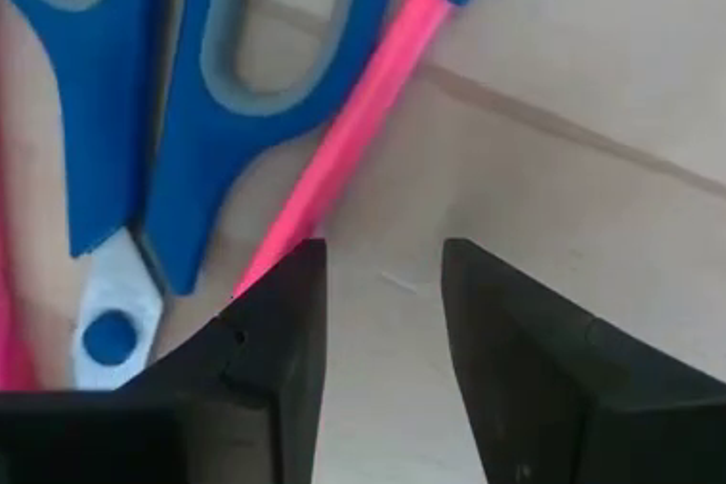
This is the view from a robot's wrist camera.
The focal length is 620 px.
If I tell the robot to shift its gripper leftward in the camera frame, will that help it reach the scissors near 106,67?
Yes
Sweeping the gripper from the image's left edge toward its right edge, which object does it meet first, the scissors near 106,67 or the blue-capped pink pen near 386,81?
The scissors
